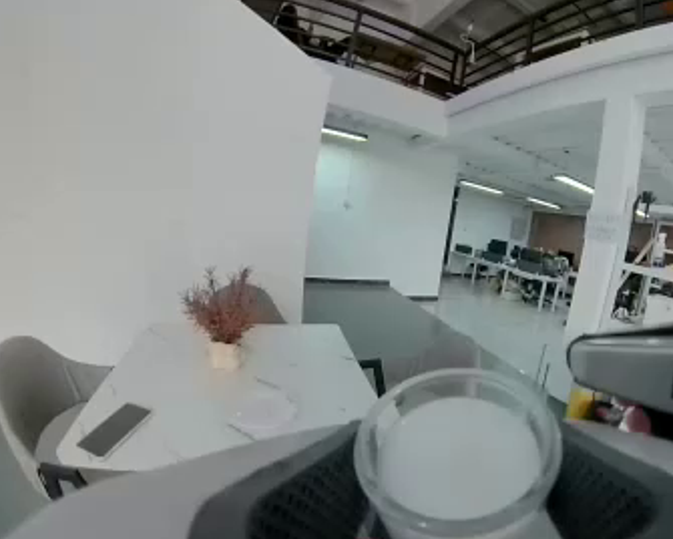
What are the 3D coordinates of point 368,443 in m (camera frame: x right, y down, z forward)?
(0.008, 0.057, 0.094)

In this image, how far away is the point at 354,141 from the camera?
13.853 ft

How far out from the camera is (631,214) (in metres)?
1.280

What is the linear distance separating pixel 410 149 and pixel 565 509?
475.5 centimetres

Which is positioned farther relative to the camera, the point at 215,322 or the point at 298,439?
the point at 215,322

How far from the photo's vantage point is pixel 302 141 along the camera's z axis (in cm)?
180.9

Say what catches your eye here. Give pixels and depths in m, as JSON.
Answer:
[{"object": "cup", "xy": [457, 479], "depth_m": 0.080}, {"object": "dish", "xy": [268, 411], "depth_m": 0.678}]

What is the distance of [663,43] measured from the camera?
830 millimetres

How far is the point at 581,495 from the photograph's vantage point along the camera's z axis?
0.193 feet

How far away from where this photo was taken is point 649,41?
0.920 m

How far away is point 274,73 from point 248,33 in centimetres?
29.5

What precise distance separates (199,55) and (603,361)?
7.071 feet

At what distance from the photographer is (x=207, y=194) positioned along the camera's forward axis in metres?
1.776

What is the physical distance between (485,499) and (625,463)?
4.4cm

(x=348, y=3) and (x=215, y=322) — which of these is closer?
(x=215, y=322)

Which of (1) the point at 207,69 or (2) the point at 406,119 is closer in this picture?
(1) the point at 207,69

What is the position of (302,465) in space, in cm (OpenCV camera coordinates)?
(-1.3, 5.4, 8.0)

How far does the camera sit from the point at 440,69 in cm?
329.1
